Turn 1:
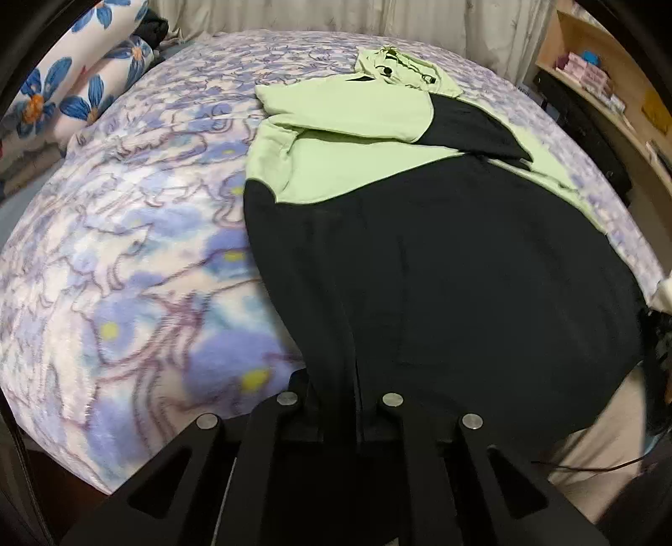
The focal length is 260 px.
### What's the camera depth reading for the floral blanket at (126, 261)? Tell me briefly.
I'd say 5.4 in.

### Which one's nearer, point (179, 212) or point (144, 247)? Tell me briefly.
Going with point (144, 247).

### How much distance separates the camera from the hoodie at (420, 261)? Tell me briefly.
The camera is 6.4 in from the hoodie at (420, 261).

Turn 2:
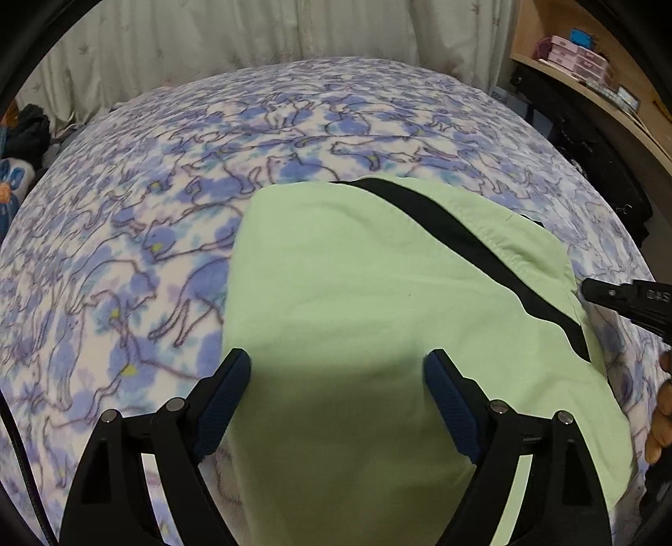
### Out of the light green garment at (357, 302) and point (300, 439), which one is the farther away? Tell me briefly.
I think the light green garment at (357, 302).

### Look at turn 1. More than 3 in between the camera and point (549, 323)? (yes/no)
Yes.

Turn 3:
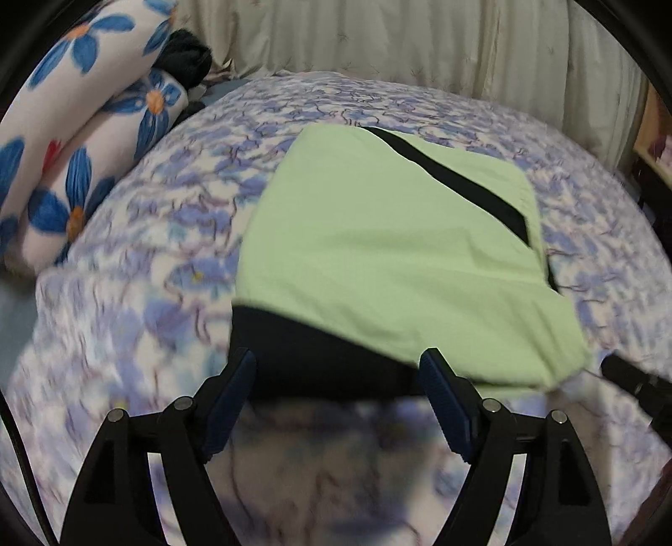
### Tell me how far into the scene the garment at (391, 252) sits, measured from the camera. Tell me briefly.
About 7.4 in.

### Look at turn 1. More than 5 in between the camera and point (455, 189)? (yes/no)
Yes.

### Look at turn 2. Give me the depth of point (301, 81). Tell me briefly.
It's roughly 18.0 in from the lens.

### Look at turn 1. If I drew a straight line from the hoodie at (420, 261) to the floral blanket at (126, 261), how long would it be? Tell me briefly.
My estimate is 8.0 in.

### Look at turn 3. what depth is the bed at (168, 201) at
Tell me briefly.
I'd estimate 10.8 in.

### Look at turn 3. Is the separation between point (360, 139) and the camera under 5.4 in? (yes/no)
No.

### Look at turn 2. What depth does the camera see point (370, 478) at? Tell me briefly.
I'd say 3.5 in.

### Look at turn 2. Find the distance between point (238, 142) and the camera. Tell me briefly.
The camera is 11.5 in from point (238, 142).

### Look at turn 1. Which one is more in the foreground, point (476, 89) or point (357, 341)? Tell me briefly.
Closer: point (357, 341)

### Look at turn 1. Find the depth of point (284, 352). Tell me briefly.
Around 4.6 in.

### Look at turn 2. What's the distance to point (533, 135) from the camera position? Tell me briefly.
Depth: 16.6 in.

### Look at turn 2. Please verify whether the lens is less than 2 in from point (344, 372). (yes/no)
No.

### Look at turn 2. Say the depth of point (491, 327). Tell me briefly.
That's 5.1 in.

